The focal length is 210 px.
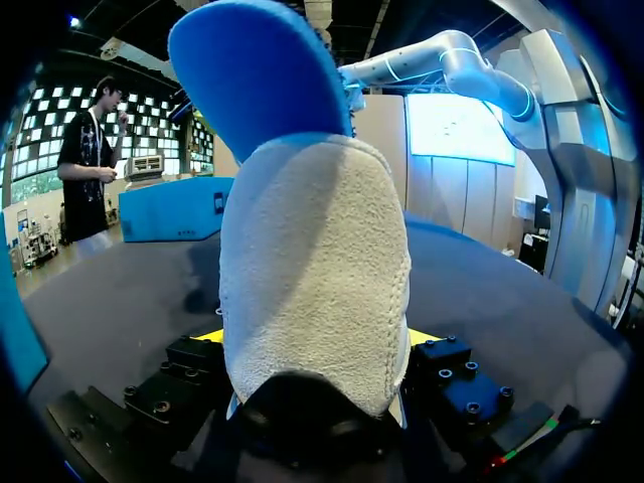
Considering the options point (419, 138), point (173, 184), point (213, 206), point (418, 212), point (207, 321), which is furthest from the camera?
point (418, 212)

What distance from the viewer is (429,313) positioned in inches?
6.89

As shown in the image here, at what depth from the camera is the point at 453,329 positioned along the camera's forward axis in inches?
5.79

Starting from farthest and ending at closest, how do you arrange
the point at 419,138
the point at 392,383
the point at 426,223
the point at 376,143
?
the point at 376,143
the point at 419,138
the point at 426,223
the point at 392,383

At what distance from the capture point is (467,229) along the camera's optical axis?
2.132 meters

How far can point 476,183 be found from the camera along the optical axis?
191.2cm

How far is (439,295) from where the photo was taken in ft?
0.673

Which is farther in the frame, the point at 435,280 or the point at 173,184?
the point at 173,184

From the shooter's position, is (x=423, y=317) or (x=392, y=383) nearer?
(x=392, y=383)

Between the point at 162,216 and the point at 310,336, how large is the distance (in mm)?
518

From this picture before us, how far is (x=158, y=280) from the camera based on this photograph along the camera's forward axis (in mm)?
230

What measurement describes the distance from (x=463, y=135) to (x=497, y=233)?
1.418 meters

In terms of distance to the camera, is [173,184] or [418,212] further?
[418,212]

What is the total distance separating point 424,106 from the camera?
1.583 meters

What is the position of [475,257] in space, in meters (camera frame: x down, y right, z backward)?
(0.019, 0.284, -0.314)

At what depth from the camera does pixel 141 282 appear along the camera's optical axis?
0.713 ft

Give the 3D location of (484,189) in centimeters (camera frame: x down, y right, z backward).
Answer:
(-67.4, 194.9, -190.4)

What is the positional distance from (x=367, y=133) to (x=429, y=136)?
2.151 ft

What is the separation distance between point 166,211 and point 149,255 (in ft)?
0.406

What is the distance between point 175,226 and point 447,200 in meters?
2.476

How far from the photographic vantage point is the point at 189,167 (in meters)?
4.719

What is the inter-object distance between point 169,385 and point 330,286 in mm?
62

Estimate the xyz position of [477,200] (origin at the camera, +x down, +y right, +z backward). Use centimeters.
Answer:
(-54.1, 186.2, -197.5)
